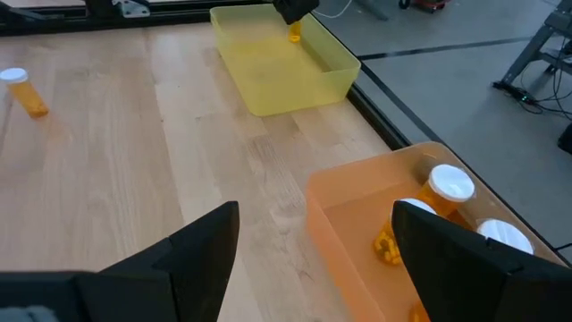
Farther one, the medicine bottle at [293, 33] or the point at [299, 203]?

The more distant is the medicine bottle at [293, 33].

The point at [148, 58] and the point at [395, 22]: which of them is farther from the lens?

That would be the point at [395, 22].

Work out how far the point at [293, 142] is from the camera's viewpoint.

The point at [293, 142] sits about 0.412 meters away.

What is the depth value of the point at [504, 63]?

Roughly 2.539 meters.

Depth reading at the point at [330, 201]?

I'd estimate 0.339 meters.

